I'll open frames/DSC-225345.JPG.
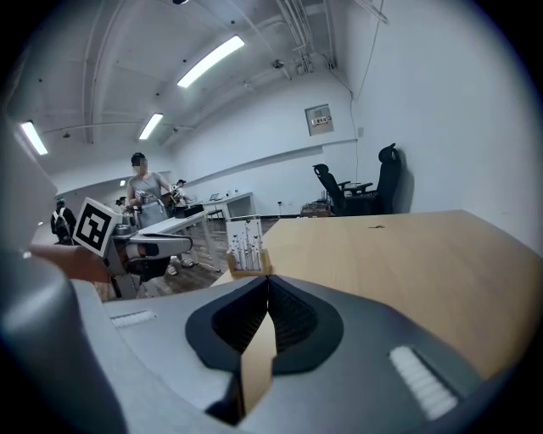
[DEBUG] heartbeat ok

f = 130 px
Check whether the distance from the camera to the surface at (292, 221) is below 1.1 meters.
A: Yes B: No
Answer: A: Yes
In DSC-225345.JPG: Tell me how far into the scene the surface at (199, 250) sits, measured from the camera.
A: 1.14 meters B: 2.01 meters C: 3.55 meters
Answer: B: 2.01 meters
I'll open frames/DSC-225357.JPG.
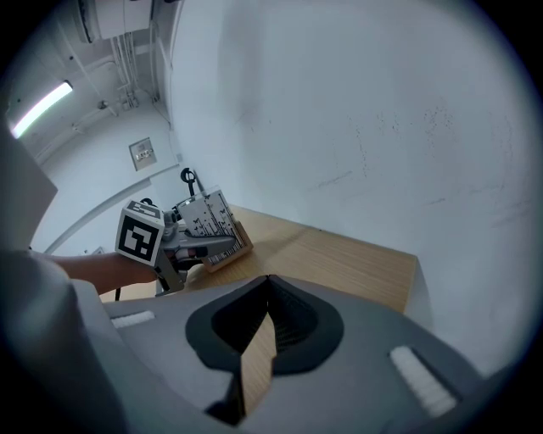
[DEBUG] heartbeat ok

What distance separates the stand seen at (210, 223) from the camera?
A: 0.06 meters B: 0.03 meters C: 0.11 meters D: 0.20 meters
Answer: D: 0.20 meters
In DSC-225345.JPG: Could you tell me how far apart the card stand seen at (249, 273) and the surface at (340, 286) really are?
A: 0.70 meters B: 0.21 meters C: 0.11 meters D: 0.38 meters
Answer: B: 0.21 meters
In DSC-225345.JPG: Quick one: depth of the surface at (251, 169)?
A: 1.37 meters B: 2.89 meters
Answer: B: 2.89 meters
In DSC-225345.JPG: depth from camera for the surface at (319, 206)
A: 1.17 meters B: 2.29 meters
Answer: B: 2.29 meters
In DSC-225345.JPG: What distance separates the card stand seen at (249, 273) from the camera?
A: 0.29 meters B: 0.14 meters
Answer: A: 0.29 meters
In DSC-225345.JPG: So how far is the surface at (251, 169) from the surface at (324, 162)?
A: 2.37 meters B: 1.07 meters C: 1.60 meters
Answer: C: 1.60 meters
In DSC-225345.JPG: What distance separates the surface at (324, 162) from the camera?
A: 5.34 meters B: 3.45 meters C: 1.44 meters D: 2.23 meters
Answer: D: 2.23 meters
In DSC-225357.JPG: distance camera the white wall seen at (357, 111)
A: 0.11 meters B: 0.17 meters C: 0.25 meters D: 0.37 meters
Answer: A: 0.11 meters
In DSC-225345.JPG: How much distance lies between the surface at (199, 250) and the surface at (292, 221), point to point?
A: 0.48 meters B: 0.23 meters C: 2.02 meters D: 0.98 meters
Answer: C: 2.02 meters
